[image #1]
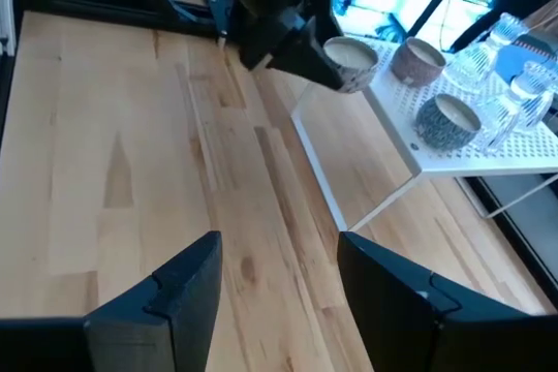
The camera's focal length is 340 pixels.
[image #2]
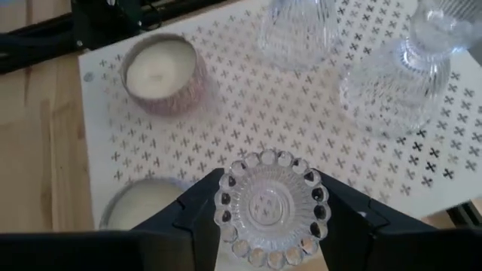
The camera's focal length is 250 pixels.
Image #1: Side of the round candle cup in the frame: right.
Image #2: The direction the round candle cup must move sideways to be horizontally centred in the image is right.
